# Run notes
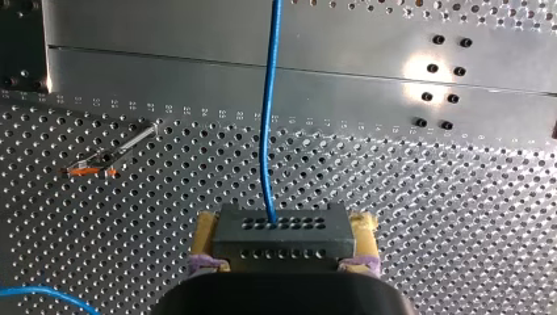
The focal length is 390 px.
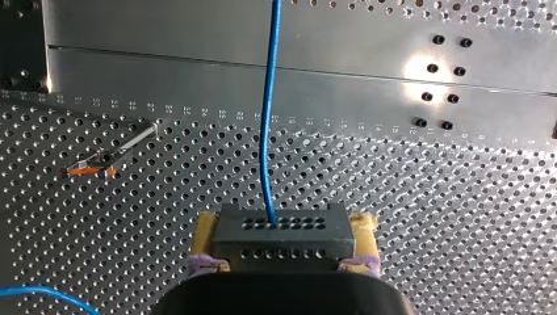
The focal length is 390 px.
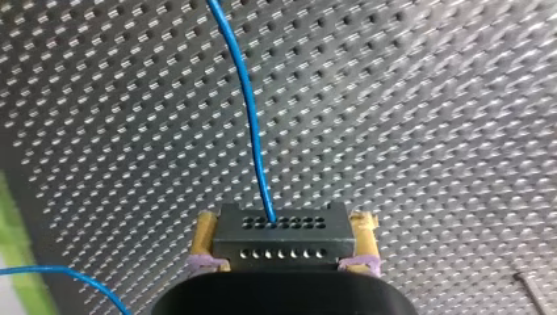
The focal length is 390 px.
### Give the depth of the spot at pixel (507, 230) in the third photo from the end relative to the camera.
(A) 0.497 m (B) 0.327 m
A

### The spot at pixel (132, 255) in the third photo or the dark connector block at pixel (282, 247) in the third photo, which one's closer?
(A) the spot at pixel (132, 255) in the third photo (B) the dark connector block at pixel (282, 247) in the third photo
B

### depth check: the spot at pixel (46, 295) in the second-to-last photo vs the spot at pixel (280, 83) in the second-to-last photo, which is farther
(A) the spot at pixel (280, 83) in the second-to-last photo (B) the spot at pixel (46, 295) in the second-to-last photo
B

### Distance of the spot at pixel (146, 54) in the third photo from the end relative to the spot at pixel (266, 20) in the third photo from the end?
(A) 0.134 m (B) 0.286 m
A

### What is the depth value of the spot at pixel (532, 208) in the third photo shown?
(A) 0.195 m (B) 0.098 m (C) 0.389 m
C

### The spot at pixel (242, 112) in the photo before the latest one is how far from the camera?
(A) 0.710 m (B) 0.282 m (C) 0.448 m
C

